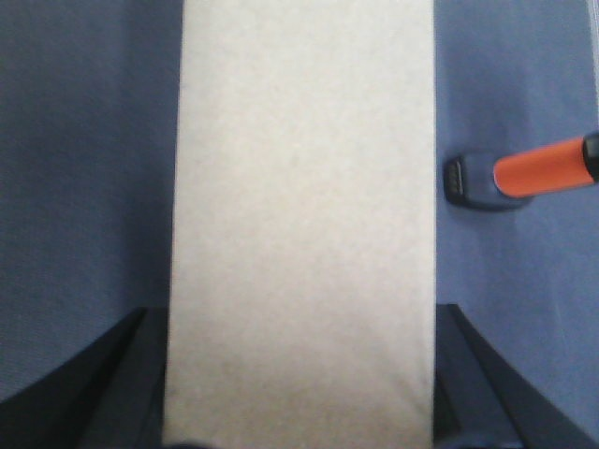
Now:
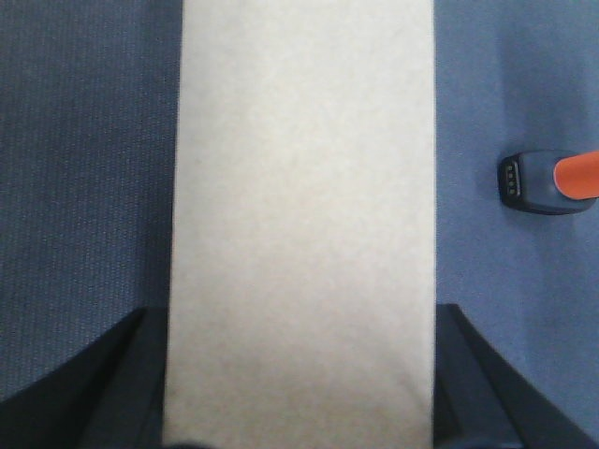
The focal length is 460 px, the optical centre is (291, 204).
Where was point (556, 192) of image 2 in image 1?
[496, 190]
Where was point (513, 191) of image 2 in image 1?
[456, 189]
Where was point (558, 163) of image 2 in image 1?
[498, 162]
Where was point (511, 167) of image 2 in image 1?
[454, 167]
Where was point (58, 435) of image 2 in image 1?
on the gripper
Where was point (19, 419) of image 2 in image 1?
on the gripper
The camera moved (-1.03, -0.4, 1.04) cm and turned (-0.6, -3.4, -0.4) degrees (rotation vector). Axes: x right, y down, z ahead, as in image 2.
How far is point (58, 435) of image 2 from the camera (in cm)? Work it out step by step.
In image 1: it moves with the camera, so can't triangulate
Estimated depth ≈ 6.2 cm
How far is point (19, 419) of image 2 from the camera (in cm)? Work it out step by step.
In image 1: it moves with the camera, so can't triangulate
Estimated depth ≈ 6.3 cm
